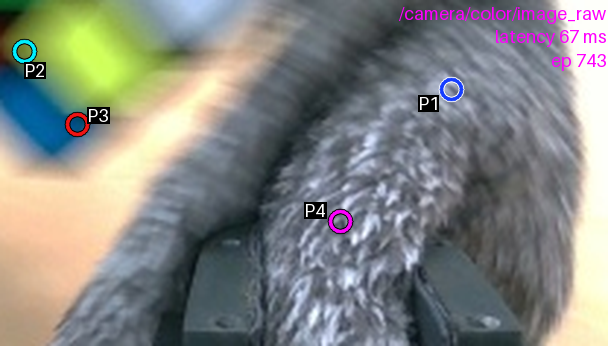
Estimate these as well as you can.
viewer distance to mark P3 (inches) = 4
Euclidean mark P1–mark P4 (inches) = 1
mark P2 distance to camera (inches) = 4
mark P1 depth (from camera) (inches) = 4
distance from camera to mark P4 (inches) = 3
